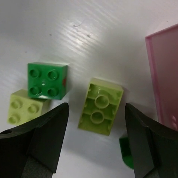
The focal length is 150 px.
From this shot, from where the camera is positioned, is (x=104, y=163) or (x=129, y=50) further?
(x=104, y=163)

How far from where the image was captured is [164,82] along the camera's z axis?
11.4 cm

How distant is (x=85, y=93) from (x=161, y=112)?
0.270 ft

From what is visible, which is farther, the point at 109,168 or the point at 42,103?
the point at 109,168

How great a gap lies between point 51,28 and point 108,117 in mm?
100

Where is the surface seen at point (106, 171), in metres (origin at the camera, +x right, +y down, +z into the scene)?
(0.022, 0.101, 0.175)

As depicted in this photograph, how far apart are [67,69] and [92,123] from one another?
0.059m

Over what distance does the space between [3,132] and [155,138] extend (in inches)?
3.01

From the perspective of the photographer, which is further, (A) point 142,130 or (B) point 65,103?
(B) point 65,103

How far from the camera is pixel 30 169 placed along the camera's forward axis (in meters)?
0.079

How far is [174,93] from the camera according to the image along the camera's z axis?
0.329 ft

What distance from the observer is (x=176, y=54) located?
8.2cm

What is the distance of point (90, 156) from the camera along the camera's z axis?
17.2cm

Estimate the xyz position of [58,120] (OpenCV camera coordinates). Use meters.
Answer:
(-0.024, 0.026, 0.121)

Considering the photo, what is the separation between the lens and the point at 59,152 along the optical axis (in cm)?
12.6

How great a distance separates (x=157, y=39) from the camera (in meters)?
0.109

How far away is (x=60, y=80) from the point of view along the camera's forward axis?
5.22 inches
